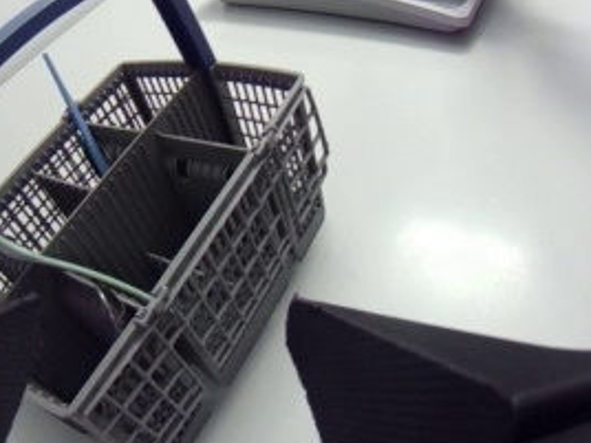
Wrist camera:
Operator: Checking: how far is the blue stick seen at (78, 122) from my camera right now?
Robot: about 295 mm
Operator: Say the depth of the point at (327, 203).
Robot: about 373 mm
Operator: Going by depth from the camera, is the point at (422, 62) the nearer one relative to the point at (65, 164)?
Robot: no
Operator: Next, the distance between the blue stick seen at (78, 122) and the point at (65, 164).
Robot: about 32 mm
Operator: For this image, is the camera closer to the point at (226, 9) or not, when compared with the point at (243, 269)?
Robot: no
Operator: Could you estimate how far the point at (49, 170) is from the camera?
Robot: about 298 mm
